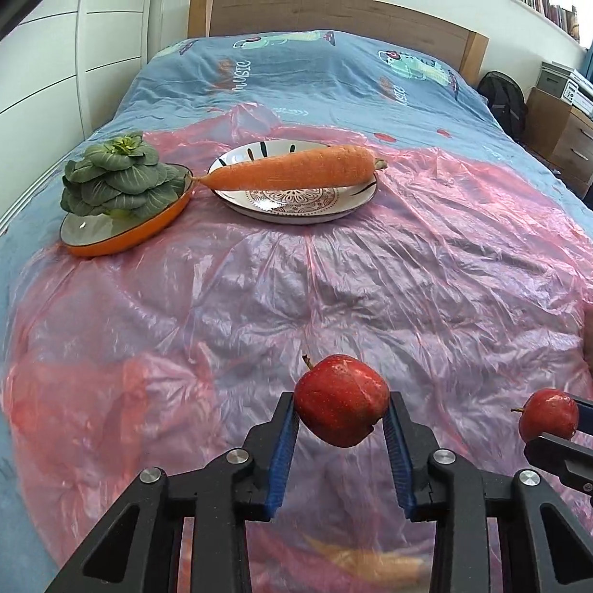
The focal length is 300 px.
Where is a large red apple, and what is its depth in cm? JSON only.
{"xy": [340, 398], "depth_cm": 9.9}
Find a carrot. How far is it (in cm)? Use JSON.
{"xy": [337, 166], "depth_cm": 27.9}
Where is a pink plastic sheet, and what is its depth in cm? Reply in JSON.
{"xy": [460, 283], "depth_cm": 23.7}
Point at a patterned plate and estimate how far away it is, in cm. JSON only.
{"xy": [303, 207], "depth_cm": 27.6}
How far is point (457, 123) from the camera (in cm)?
75.0
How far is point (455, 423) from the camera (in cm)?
17.1
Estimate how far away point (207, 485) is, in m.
0.064
